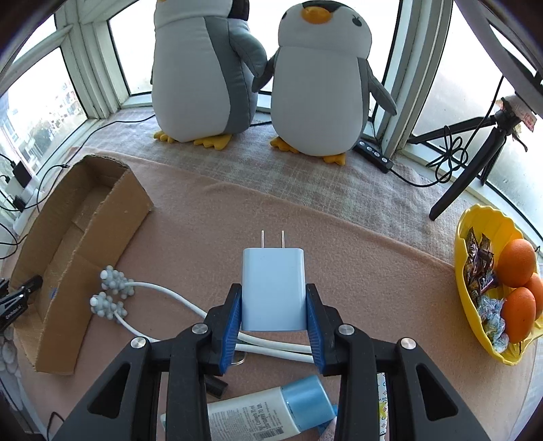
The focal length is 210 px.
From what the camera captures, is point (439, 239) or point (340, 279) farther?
point (439, 239)

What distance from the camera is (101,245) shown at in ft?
0.516

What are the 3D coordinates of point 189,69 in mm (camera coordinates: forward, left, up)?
(186, 104, 211)

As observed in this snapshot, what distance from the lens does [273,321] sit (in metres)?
0.103

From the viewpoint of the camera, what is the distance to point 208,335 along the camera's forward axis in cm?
7.4

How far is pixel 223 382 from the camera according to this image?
0.440 ft

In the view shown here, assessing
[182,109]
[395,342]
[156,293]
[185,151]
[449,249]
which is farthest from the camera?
[185,151]

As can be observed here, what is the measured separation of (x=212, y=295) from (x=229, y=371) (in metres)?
0.070

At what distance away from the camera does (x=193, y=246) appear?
202mm

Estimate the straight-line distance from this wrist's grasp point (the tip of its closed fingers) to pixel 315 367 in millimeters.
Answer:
82

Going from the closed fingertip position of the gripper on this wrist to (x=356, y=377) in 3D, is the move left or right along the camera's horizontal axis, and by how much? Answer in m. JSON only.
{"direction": "right", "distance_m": 0.026}

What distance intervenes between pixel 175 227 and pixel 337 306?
18.4 centimetres

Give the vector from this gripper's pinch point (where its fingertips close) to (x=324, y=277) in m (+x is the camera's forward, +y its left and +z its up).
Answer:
(0.057, -0.047, -0.002)

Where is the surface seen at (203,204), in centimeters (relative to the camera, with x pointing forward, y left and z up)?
(22.7, 7.9, 3.6)

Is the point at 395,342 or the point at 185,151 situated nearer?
the point at 395,342

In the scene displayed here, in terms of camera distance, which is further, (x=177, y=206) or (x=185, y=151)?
(x=185, y=151)

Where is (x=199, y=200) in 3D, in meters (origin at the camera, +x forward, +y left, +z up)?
(0.230, 0.084, 0.041)

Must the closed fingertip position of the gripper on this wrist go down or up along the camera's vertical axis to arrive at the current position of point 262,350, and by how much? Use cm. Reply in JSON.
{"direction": "down", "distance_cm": 5.2}

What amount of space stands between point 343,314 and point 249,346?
0.085 m

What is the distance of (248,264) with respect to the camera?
0.373 feet

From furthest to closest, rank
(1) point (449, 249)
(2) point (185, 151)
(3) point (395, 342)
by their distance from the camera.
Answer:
(2) point (185, 151), (1) point (449, 249), (3) point (395, 342)

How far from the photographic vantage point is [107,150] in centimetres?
30.3

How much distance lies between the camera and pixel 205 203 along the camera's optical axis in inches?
8.97

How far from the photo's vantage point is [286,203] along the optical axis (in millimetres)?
226

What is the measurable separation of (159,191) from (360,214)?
24.8cm

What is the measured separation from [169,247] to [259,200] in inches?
4.30

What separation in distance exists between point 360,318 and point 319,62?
0.253 metres
